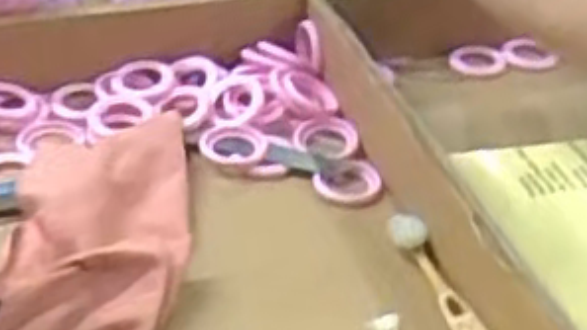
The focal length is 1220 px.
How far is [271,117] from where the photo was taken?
717 millimetres

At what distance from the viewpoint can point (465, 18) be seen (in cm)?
80.8

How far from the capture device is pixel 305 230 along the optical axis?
646mm

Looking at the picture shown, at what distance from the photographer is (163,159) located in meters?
0.663

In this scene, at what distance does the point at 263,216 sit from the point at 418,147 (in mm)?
90

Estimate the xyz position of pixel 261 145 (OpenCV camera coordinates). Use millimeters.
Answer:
(-18, -11, 697)

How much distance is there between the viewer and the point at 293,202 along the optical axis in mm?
667

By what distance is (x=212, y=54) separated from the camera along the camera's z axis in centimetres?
75.5

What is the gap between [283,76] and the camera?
2.399 ft

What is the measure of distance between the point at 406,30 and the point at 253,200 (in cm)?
19.1

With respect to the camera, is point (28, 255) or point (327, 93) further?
point (327, 93)

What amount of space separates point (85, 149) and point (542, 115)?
28.1 centimetres

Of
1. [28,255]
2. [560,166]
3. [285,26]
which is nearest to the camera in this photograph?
[28,255]

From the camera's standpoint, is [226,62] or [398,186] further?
[226,62]

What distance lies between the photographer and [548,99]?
2.534ft

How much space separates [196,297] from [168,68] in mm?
194

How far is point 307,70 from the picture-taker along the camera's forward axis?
29.16 inches

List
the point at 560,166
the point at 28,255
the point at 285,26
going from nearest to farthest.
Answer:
the point at 28,255, the point at 560,166, the point at 285,26

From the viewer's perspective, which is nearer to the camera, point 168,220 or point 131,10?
point 168,220

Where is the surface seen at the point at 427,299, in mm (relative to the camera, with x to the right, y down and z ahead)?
(66, 66, 604)

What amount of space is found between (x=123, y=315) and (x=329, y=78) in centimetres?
24.1

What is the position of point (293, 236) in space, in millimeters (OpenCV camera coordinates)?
(0, 37, 642)

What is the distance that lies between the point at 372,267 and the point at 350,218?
1.66 inches
